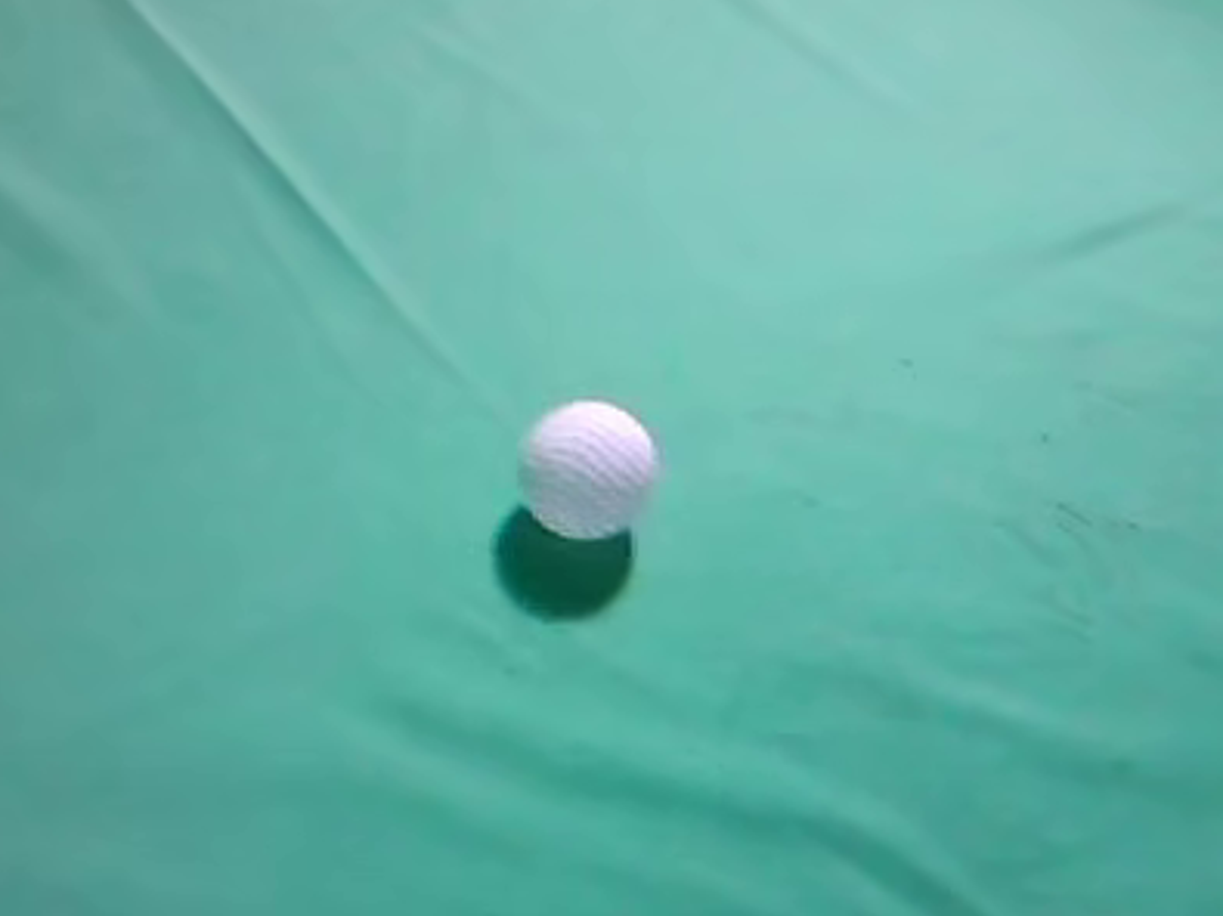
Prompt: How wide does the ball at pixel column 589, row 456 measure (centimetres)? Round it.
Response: approx. 4 centimetres

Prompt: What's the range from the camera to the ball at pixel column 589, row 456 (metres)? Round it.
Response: approx. 0.42 metres

